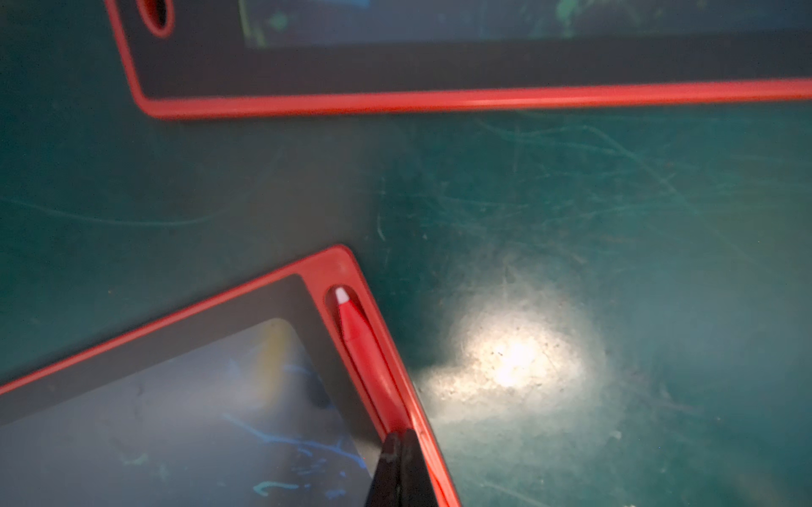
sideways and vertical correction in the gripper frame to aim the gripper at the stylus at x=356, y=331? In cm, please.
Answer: It's 1.3 cm left and 3.6 cm up in the gripper's frame.
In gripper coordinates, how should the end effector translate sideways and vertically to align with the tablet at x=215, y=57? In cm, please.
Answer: Move 4.3 cm left and 10.0 cm up.
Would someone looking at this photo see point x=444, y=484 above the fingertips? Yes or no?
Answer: No.
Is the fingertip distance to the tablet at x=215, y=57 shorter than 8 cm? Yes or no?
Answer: no
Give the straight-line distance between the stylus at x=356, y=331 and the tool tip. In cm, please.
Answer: The gap is 3.9 cm.
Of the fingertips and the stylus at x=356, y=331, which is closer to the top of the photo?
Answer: The stylus at x=356, y=331 is nearer the top of the photo than the fingertips.
